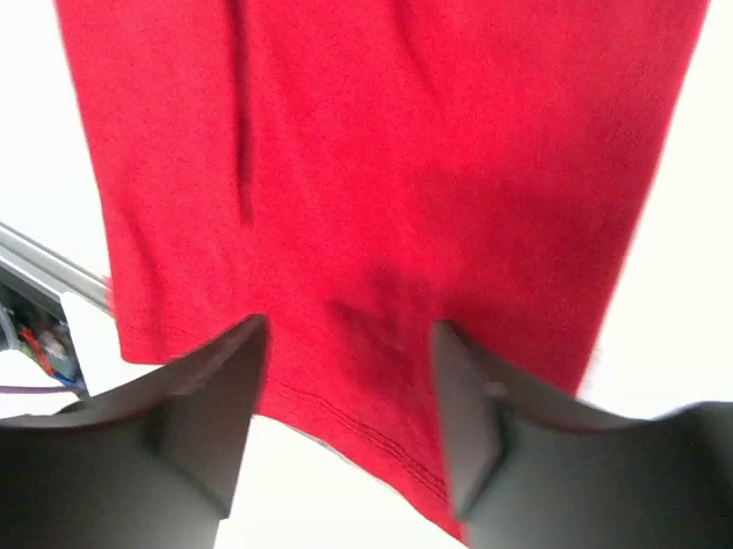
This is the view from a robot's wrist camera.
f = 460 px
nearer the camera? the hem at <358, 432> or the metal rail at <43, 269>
The hem.
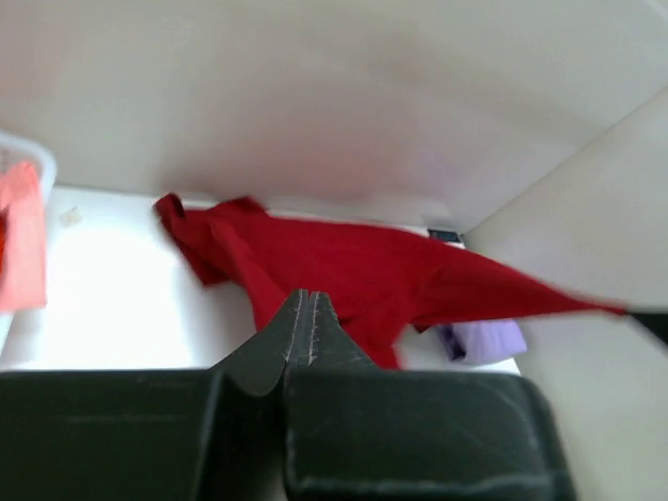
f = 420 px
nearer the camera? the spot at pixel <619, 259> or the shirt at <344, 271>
The shirt at <344, 271>.
